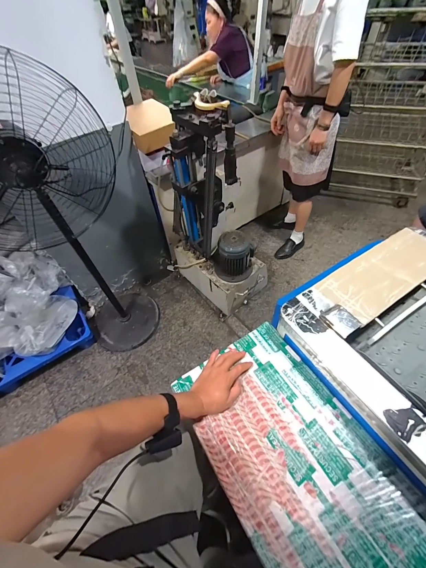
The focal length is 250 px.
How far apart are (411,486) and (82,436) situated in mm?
603

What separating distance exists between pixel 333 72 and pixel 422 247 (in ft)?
2.785

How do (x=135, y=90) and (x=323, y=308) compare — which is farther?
(x=135, y=90)

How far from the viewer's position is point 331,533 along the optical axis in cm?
44.7

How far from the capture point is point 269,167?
1643mm

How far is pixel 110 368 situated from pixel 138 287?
55.2cm

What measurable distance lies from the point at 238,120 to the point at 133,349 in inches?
60.86

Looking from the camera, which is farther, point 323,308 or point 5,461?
point 323,308

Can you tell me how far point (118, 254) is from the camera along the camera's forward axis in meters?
1.490

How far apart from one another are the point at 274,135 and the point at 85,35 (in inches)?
39.88

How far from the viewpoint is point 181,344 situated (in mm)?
1434

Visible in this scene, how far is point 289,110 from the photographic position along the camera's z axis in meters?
1.324

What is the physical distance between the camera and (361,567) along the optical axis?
1.377 ft

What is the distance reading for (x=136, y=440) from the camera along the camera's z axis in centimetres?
43.3

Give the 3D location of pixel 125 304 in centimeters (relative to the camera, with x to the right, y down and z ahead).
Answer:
(-57.9, 13.5, 162.6)

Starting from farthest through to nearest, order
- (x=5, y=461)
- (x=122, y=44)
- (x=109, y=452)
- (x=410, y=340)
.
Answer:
(x=122, y=44) → (x=410, y=340) → (x=109, y=452) → (x=5, y=461)

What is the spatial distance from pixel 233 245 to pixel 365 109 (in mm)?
1662

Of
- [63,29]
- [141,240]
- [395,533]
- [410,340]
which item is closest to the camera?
[395,533]

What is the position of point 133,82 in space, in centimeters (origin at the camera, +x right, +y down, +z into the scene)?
(-38.6, -97.7, 119.1)

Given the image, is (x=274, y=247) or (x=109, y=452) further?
(x=274, y=247)

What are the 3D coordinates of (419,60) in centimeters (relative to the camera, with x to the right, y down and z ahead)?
(139.4, -150.8, 165.9)

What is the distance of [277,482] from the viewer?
1.628 ft

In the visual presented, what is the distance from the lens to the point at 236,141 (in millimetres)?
1418
